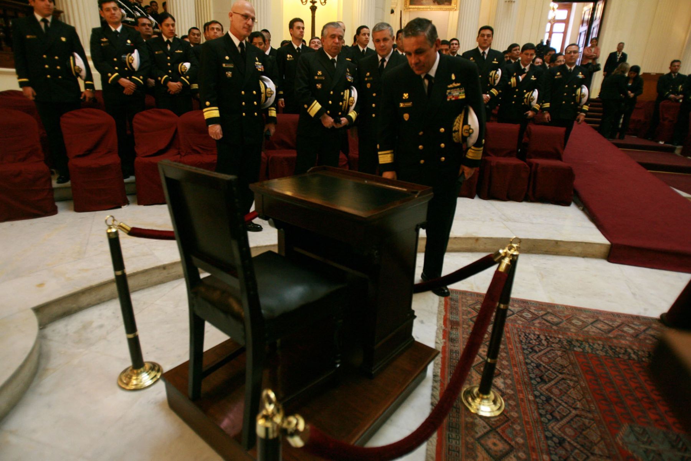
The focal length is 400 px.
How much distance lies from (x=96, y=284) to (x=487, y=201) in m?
4.16

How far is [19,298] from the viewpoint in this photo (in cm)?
228

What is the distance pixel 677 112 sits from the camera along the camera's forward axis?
30.2 feet

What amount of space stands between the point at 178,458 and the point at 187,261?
0.77 meters

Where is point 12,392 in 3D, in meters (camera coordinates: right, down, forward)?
(-1.44, 0.70, 1.73)

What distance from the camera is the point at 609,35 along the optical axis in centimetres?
1244

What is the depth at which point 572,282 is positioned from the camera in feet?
10.6

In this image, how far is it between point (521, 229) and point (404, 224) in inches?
107

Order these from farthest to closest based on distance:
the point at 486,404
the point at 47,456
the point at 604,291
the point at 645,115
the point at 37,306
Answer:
the point at 645,115 > the point at 604,291 > the point at 37,306 > the point at 486,404 > the point at 47,456

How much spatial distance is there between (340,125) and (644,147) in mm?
8571

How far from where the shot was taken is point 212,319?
1.45 m

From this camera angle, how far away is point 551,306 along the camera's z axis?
9.18 ft

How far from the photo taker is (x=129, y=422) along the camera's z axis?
1.69m

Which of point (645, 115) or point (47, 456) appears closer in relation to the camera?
point (47, 456)

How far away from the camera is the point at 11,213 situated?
3.42 meters

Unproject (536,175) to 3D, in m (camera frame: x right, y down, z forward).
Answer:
(2.32, -0.67, 4.84)

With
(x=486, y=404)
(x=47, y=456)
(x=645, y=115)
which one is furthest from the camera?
(x=645, y=115)

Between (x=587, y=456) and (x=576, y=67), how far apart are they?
567 cm

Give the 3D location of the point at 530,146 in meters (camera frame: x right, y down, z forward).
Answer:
(2.37, -1.07, 5.10)

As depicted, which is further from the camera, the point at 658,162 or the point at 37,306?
the point at 658,162

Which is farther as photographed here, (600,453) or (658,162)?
(658,162)

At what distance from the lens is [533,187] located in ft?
16.2

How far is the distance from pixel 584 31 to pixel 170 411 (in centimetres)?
1746
